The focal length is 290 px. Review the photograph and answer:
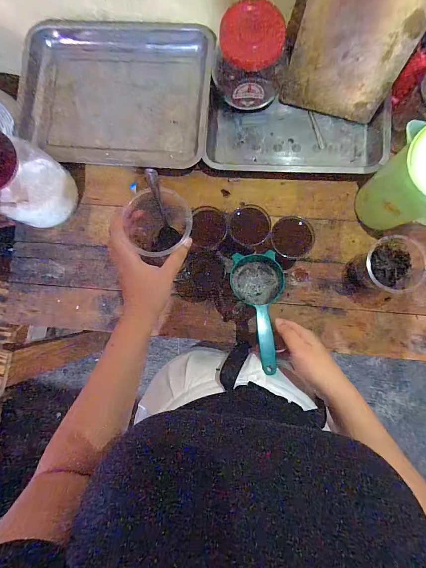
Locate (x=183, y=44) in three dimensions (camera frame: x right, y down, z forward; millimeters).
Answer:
(-59, -481, 580)

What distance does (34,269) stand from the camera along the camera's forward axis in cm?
59.0

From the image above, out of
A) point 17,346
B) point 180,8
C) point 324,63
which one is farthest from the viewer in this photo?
point 17,346

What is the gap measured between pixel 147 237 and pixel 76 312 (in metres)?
0.313

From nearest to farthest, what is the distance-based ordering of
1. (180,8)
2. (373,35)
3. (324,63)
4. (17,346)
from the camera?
(373,35) < (324,63) < (180,8) < (17,346)

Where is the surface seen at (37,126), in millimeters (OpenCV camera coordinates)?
(-363, -326, 604)

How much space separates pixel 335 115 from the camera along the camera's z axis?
1.809ft

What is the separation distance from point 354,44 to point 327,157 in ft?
0.563

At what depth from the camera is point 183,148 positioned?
585 mm

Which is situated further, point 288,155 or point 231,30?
point 288,155

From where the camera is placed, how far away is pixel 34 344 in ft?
2.660

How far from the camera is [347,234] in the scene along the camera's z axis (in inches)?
21.83

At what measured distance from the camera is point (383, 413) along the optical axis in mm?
1225

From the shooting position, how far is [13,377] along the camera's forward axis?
29.97 inches

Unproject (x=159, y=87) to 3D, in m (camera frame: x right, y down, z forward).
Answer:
(-0.110, -0.405, 0.594)

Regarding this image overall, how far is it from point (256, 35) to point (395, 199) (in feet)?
1.122

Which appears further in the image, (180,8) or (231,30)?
(180,8)

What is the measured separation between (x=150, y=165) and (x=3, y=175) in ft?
0.813

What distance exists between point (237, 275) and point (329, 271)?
0.197 metres

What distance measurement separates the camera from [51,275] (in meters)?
0.589

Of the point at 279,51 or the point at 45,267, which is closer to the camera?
the point at 279,51

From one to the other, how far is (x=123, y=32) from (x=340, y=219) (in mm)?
597

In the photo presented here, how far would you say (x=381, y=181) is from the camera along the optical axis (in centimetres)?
45.9
